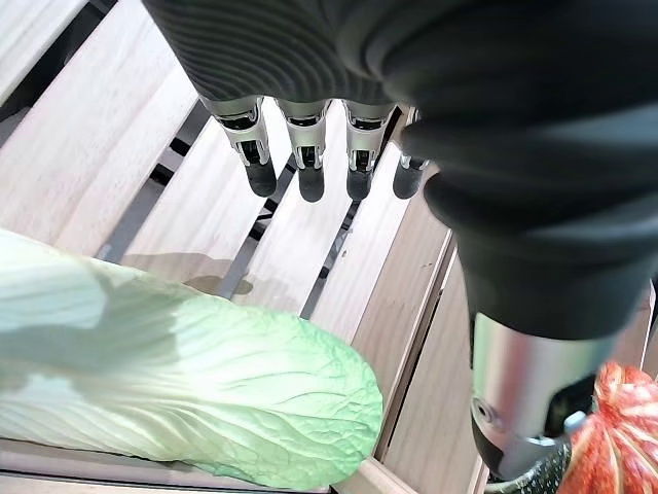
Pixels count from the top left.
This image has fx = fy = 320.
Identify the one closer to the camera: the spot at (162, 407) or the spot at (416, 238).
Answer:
The spot at (162, 407)
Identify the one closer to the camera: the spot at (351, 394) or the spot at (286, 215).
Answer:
The spot at (351, 394)
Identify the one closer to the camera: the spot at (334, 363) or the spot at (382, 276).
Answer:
The spot at (334, 363)
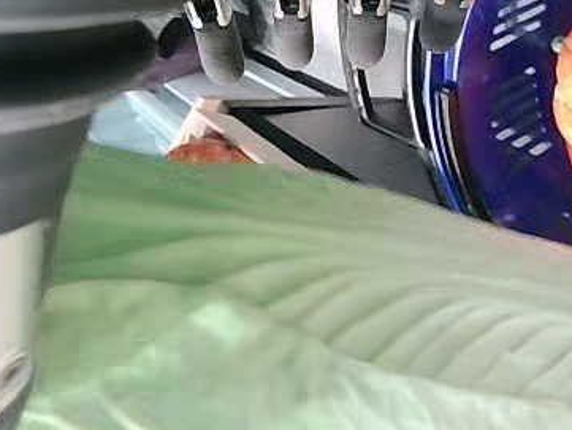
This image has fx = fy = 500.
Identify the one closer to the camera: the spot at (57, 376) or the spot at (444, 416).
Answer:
The spot at (57, 376)
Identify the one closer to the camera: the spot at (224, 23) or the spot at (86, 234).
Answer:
The spot at (86, 234)
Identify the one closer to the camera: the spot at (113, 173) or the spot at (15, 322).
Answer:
The spot at (15, 322)
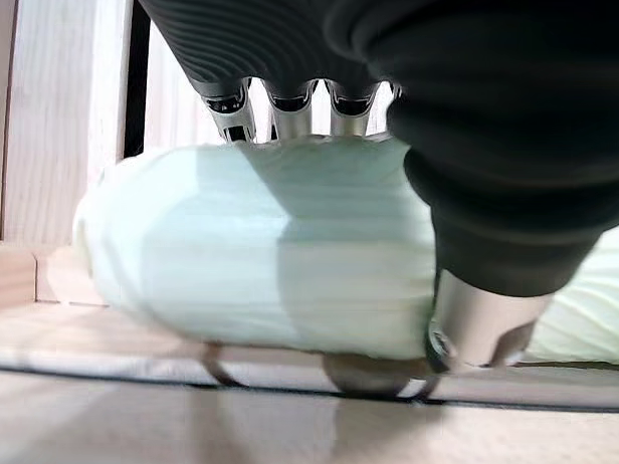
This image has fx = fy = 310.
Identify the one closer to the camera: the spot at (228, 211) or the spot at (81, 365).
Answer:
The spot at (81, 365)
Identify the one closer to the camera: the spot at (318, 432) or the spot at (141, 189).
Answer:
The spot at (318, 432)
